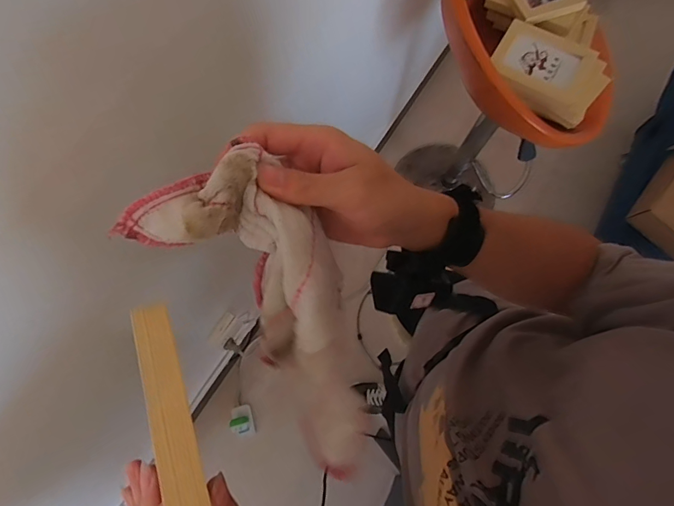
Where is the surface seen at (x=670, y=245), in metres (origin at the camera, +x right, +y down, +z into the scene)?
(0.822, -0.018, 1.014)

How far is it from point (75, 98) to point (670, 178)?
1.45m

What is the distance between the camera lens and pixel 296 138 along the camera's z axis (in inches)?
8.97

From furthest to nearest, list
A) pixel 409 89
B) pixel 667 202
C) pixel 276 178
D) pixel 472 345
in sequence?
pixel 409 89, pixel 667 202, pixel 472 345, pixel 276 178

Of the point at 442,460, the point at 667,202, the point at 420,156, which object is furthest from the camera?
the point at 420,156

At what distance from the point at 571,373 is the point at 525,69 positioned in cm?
64.7

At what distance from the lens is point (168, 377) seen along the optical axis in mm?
205

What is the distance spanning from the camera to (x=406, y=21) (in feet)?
3.51

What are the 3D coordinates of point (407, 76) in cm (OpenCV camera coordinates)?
(21.9, -54.6, 127.4)

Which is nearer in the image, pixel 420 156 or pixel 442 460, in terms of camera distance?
pixel 442 460

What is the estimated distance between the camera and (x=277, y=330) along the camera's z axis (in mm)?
265

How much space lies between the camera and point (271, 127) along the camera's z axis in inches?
8.76

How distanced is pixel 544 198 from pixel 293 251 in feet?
4.91

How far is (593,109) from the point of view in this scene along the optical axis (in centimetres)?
77.1

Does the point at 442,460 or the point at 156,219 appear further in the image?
the point at 442,460

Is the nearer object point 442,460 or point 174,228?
point 174,228

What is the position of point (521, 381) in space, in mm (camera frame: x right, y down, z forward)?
(133, 93, 297)

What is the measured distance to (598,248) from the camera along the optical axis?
327 mm

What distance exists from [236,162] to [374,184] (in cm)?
7.7

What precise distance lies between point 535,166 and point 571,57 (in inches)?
29.47

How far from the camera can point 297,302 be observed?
0.23 m

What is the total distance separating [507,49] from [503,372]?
615 millimetres

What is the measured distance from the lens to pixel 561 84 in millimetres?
718
